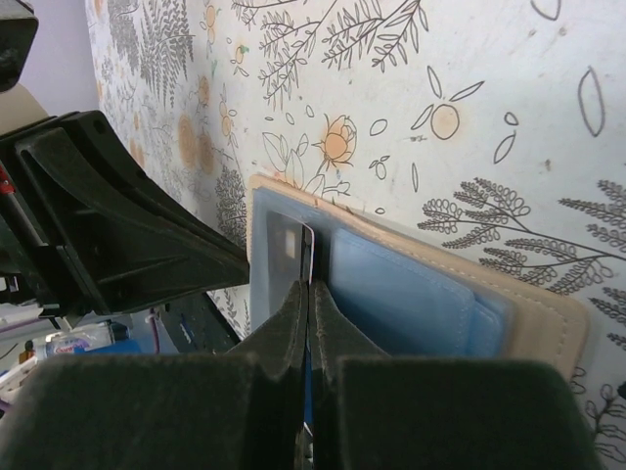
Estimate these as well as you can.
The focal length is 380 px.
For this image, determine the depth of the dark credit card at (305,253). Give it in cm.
15.7
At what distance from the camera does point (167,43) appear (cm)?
28.5
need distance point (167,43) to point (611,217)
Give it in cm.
30.4
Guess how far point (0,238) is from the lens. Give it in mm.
177
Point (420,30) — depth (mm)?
105
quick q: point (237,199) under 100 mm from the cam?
nope
